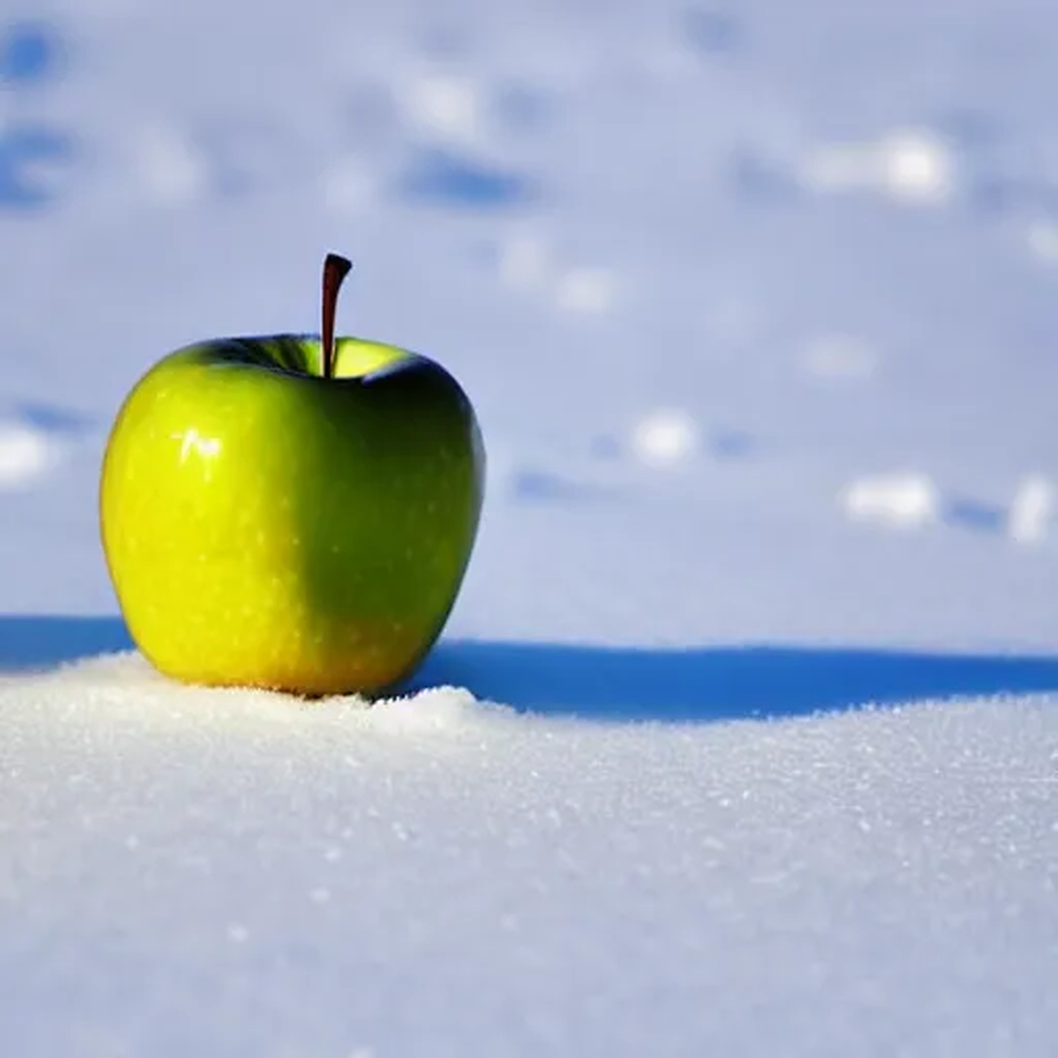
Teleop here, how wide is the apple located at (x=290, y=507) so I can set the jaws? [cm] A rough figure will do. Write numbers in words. Eight centimetres
